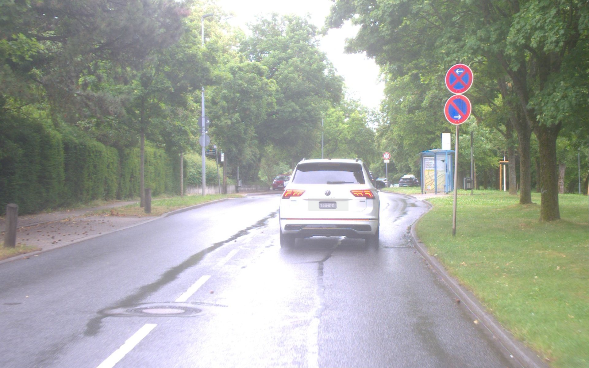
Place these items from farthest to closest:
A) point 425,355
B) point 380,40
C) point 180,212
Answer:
point 180,212 > point 380,40 > point 425,355

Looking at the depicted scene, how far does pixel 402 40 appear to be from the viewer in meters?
24.8

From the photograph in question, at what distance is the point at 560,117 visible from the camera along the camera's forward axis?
20.5 meters

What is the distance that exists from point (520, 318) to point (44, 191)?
2147 cm

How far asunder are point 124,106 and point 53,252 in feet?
42.3

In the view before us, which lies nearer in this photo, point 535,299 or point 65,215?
point 535,299

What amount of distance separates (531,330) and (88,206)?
26.0 m

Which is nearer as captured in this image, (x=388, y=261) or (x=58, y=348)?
(x=58, y=348)

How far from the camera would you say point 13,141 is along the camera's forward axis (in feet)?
86.4

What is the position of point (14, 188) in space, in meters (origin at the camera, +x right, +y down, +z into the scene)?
(-6.94, 0.20, 26.26)

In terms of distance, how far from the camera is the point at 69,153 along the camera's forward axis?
1243 inches

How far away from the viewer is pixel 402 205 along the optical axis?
1797 centimetres

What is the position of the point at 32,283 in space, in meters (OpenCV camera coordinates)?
(-3.32, 1.31, 13.42)

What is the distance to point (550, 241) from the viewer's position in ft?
58.7

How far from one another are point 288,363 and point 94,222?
60.3 ft

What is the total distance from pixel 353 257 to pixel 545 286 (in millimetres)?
5847

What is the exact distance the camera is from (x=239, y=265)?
15580 millimetres

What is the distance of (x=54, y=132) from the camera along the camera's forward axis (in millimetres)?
29730

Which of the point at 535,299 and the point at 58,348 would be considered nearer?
the point at 58,348

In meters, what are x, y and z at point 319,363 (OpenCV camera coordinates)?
(0.21, 1.38, 7.93)

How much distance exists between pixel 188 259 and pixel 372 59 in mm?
10482

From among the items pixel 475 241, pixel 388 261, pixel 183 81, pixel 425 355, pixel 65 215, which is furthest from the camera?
pixel 183 81

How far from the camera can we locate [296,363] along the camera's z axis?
796cm
